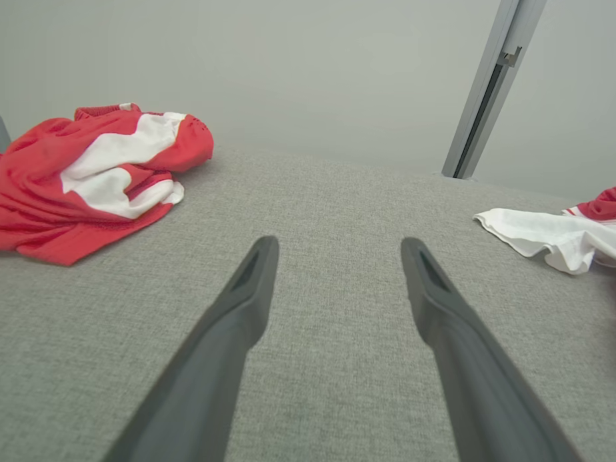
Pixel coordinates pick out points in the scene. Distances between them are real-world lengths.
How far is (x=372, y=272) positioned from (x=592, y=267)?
189 mm

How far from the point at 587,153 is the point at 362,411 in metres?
0.757

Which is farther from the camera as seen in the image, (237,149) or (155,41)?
(155,41)

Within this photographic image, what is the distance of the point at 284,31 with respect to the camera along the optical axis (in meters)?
0.578

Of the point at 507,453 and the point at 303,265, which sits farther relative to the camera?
the point at 303,265

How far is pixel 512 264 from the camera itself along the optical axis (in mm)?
237

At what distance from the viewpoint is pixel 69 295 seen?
7.90 inches

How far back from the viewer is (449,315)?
71 mm

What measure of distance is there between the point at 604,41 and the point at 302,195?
0.632m

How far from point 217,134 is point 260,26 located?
233 mm

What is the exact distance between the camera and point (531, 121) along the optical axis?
1.939ft

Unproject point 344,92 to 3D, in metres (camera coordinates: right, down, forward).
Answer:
(0.070, -0.267, 0.619)

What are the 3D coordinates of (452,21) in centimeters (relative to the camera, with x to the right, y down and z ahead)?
(24.4, -35.8, 51.9)

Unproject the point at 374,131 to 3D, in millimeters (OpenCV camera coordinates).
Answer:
(135, -203, 654)

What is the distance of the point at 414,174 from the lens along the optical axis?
1.192ft

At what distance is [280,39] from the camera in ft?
1.925

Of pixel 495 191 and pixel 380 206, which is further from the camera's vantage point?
pixel 495 191

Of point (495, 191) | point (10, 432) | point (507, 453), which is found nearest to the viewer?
point (507, 453)

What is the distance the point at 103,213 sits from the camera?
0.752 ft

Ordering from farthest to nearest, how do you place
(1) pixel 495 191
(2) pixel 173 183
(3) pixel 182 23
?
(3) pixel 182 23
(1) pixel 495 191
(2) pixel 173 183

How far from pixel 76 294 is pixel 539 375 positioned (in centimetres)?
26.5

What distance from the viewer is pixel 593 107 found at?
1.811 feet

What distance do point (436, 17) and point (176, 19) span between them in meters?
0.457
